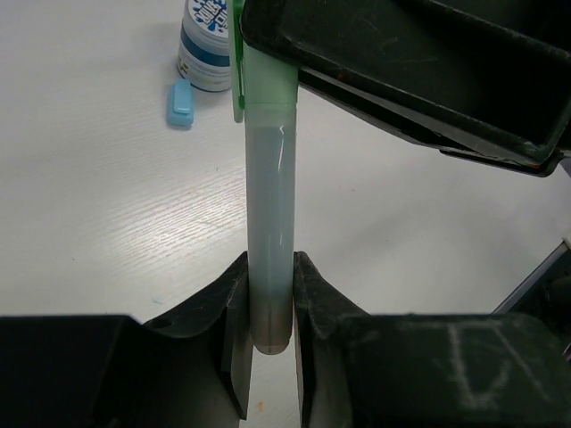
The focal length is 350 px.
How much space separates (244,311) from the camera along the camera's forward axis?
0.08m

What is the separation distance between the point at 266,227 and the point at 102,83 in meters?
0.30

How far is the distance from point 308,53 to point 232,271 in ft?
0.23

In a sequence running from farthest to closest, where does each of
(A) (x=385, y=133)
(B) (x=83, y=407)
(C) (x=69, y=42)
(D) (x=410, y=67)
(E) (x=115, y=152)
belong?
(A) (x=385, y=133)
(C) (x=69, y=42)
(E) (x=115, y=152)
(D) (x=410, y=67)
(B) (x=83, y=407)

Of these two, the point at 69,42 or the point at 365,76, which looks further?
the point at 69,42

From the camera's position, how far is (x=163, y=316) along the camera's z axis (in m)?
0.08

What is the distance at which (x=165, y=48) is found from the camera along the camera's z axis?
14.24 inches

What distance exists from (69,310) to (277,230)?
0.710ft

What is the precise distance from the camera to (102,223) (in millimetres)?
275

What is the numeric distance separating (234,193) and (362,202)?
5.57 inches

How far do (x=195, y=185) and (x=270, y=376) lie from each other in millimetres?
176

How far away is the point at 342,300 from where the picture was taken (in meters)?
0.09

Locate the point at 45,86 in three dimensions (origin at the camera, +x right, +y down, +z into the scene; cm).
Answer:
(-21.1, -11.6, 30.0)

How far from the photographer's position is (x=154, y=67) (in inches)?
13.70

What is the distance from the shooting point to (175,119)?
1.064 ft

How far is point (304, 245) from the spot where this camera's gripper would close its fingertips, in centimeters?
18.6

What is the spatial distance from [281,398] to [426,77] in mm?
261

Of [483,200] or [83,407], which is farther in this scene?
[483,200]

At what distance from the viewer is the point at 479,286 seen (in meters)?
0.40

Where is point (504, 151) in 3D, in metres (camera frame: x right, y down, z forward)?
(0.053, -0.017, 0.085)

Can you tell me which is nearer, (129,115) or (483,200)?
(129,115)

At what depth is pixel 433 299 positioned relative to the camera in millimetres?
366

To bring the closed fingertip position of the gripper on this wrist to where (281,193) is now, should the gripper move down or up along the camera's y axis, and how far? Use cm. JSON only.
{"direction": "up", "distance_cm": 2.4}

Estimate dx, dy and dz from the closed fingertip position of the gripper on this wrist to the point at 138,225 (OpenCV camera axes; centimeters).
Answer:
(-11.7, -1.1, 13.6)

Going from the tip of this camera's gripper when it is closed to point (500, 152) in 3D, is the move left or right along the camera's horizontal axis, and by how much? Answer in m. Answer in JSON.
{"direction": "right", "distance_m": 0.059}

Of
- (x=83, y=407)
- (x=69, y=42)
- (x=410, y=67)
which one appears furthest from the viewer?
(x=69, y=42)

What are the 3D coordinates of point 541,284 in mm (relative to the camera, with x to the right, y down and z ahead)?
(312, 81, 426)
